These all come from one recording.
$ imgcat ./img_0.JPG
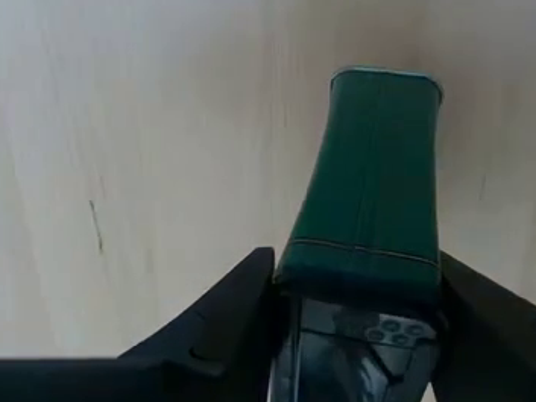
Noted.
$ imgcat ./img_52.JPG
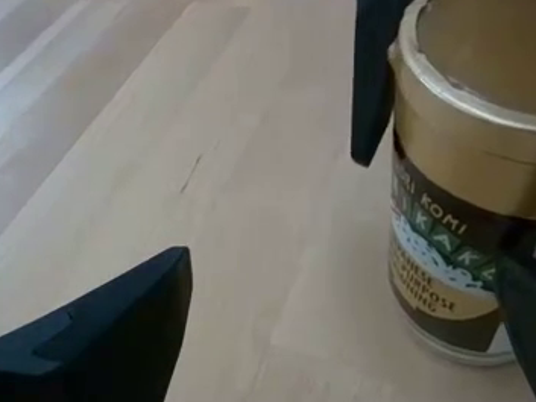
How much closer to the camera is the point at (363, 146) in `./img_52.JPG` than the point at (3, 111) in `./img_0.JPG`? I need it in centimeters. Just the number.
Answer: 3.8
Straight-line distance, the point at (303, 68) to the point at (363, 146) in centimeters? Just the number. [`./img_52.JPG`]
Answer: 15.7
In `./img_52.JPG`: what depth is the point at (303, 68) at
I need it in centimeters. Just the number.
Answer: 27.5
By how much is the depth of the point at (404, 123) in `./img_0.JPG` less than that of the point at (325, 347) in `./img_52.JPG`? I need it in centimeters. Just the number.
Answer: 6.4
